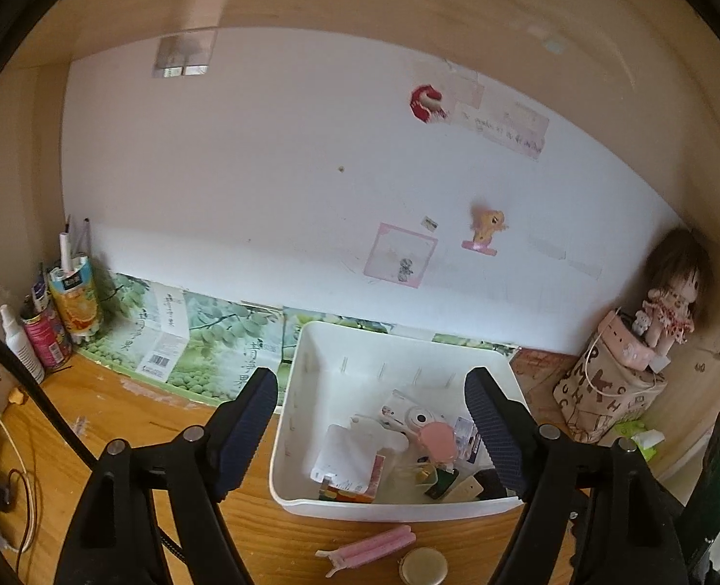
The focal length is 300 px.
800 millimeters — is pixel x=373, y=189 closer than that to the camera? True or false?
True.

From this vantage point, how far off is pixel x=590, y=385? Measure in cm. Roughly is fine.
About 36 centimeters from the camera.

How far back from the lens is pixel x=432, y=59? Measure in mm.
Roughly 229 millimeters from the viewpoint.

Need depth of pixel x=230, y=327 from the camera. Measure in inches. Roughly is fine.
Depth: 16 inches.

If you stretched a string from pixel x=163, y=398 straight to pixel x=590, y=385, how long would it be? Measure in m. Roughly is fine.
Straight line: 0.64 meters.

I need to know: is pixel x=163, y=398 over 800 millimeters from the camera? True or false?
False.

